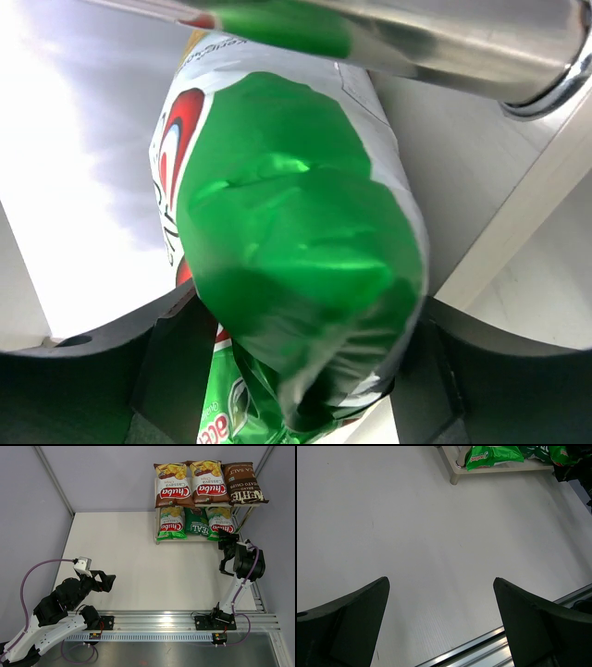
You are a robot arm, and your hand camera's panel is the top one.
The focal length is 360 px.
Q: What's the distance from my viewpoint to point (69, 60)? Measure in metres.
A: 0.358 metres
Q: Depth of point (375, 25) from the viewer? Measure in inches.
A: 2.9 inches
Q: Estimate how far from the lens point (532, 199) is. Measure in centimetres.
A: 9.7 centimetres
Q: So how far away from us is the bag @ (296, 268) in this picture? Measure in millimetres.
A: 77 millimetres
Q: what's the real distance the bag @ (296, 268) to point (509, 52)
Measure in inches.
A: 2.6 inches
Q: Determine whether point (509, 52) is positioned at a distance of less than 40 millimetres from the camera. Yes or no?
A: no
